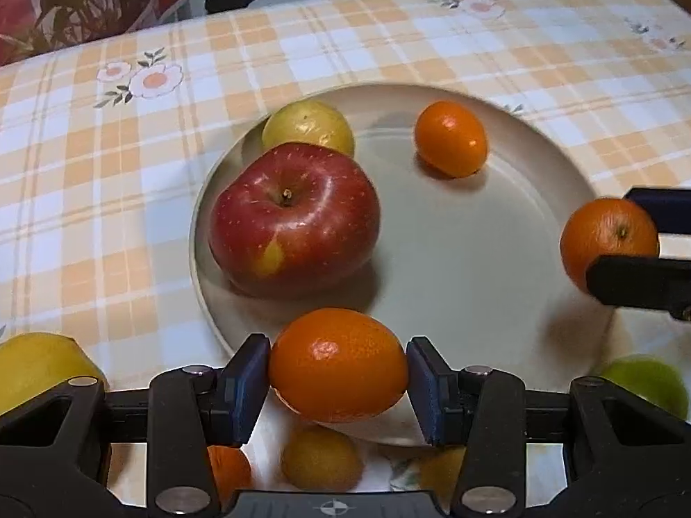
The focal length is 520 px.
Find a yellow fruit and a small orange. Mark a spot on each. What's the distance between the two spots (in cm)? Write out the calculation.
Yellow fruit: at (308, 128), depth ≈ 23.7 cm
Small orange: at (451, 138), depth ≈ 25.6 cm
Difference across the image ≈ 7.1 cm
Depth difference = 25.6 - 23.7 = 1.9 cm
Total distance = √(difference across the image² + depth difference²) = √(7.1² + 1.9²) = 7.3 cm
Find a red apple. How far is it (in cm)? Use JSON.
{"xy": [294, 237], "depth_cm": 18.9}
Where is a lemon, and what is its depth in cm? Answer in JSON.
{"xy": [27, 376], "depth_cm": 15.3}
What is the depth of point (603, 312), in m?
0.207
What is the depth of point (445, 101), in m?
0.265
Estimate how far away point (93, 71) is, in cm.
34.3
